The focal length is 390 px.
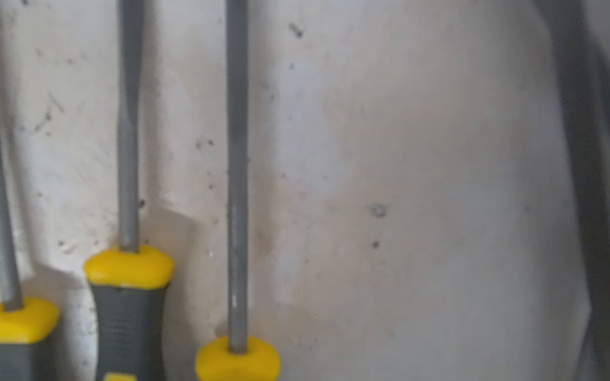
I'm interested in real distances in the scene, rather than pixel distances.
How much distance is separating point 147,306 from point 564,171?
8.1 cm

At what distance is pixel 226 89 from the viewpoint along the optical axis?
0.07 meters

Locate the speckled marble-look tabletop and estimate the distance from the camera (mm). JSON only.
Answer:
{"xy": [382, 104], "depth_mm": 77}

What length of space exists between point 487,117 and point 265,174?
4.1 centimetres

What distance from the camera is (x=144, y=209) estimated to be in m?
0.08

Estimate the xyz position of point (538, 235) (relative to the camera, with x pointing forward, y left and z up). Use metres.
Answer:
(0.084, -0.044, -0.009)

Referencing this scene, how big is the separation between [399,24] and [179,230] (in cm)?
5.4

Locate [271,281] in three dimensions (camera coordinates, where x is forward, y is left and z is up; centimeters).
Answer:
(8.1, 0.7, -1.8)

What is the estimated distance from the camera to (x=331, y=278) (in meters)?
0.08

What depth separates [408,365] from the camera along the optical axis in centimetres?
8.8

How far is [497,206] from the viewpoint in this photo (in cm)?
8.3

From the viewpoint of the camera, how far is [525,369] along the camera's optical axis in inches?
3.55

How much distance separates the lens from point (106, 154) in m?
0.07

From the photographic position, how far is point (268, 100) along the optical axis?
74mm

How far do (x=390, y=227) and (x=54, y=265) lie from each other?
7.1cm

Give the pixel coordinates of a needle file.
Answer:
(236, 224)
